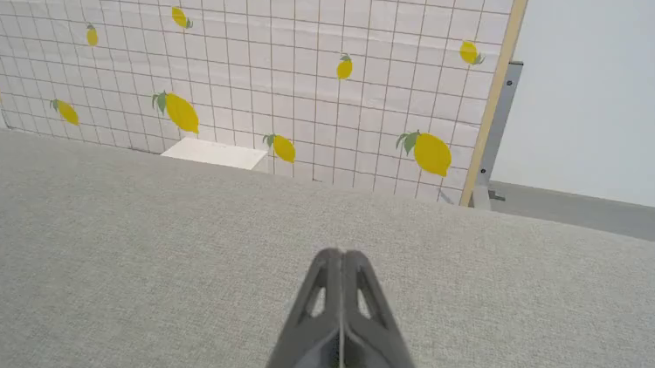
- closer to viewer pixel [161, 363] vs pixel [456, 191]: pixel [161, 363]
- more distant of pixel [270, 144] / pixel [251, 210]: pixel [270, 144]
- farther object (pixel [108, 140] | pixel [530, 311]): pixel [108, 140]
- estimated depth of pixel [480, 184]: 105.9 cm
